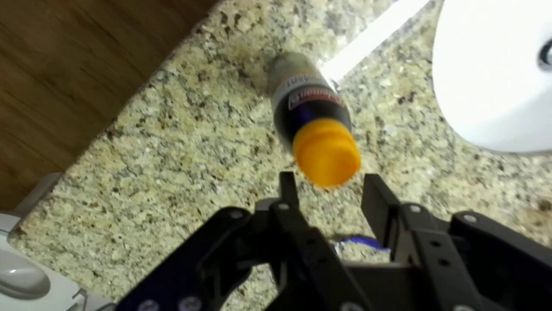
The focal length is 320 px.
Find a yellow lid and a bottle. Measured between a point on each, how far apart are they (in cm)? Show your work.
Yellow lid: pixel (326, 154), depth ≈ 16.7 cm
Bottle: pixel (309, 109), depth ≈ 19.5 cm
Offset across the image ≈ 2.9 cm
Depth offset = 19.5 − 16.7 = 2.8 cm
Total distance = √(offset across the image² + depth offset²) = √(2.9² + 2.8²) = 4.0 cm
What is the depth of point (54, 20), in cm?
107.0
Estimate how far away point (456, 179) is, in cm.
40.9
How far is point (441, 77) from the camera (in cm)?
34.6
